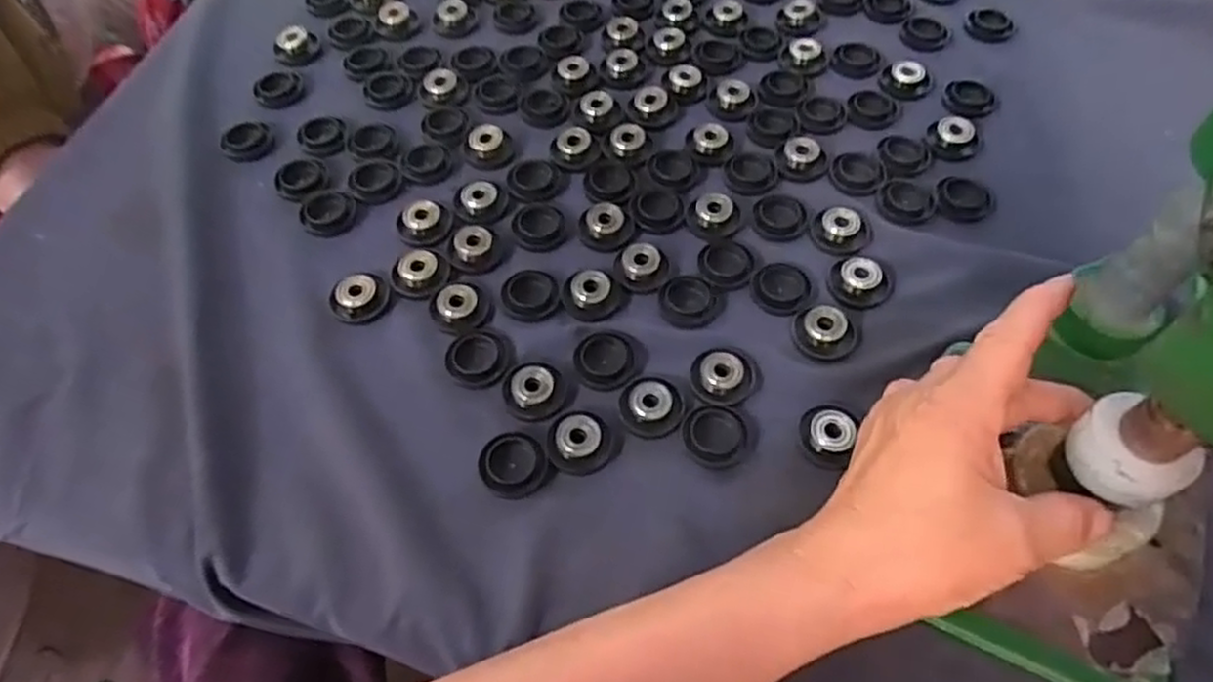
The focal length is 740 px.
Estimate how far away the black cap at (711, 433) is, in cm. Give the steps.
Endpoints: (682, 436), (748, 436)
Physical span ≈ 3.2 cm
Span in pixels = 748 - 682 = 66 px
Depth = focal length * physical span / span in pixels = 740 * 3.2 / 66 = 35.9 cm
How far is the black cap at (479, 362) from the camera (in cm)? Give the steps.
Endpoints: (444, 359), (514, 360)
Physical span ≈ 3.7 cm
Span in pixels = sqrt((514 - 444)^2 + (360 - 359)^2) = 70 px
Depth = focal length * physical span / span in pixels = 740 * 3.7 / 70 = 39.1 cm
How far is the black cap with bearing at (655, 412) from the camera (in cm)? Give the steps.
Endpoints: (619, 408), (683, 408)
Physical span ≈ 3.2 cm
Span in pixels = 683 - 619 = 64 px
Depth = focal length * physical span / span in pixels = 740 * 3.2 / 64 = 37.0 cm
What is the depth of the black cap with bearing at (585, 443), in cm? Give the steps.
Endpoints: (548, 443), (614, 443)
Physical span ≈ 3.2 cm
Span in pixels = 614 - 548 = 66 px
Depth = focal length * physical span / span in pixels = 740 * 3.2 / 66 = 35.9 cm
